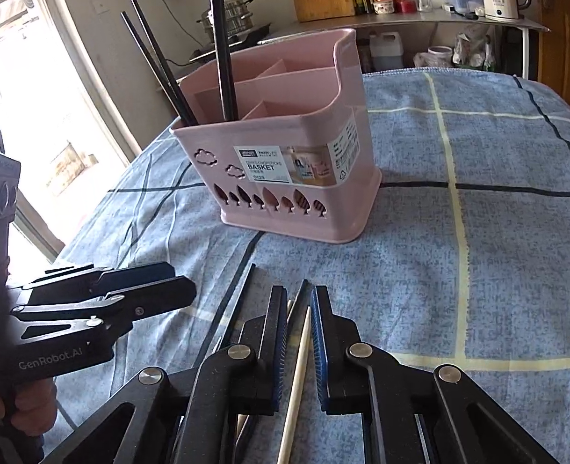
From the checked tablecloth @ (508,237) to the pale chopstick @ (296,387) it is 0.183 meters.
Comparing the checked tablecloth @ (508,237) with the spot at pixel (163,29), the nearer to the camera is the checked tablecloth @ (508,237).
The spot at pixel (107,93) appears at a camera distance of 1.062 meters.
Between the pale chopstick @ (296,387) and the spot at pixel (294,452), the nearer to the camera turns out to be the spot at pixel (294,452).
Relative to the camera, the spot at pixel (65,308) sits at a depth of 0.107 meters.
